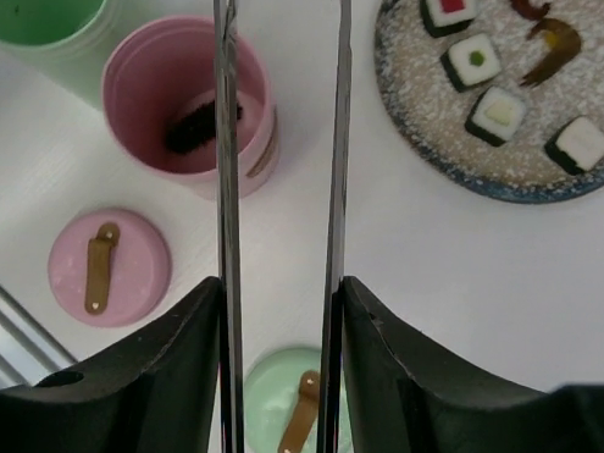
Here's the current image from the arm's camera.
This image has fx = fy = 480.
Measured from the camera, point <251, 341> is 43.9 centimeters away.
Between point <485, 159> and point <150, 446>, the lens is nearest to point <150, 446>.
In the real scene, point <536, 33> and point <411, 82> are separated by 12.3 centimeters, point to point.
The camera is separated from point <569, 261> by 44.0 centimeters.
The 3D distance between point <150, 446> and point <251, 341> comes to 38.0 centimeters.
The range from the camera to point <411, 82> is 43.8 centimeters.
The estimated depth of point <536, 33> from the camera is 43.6 centimeters.
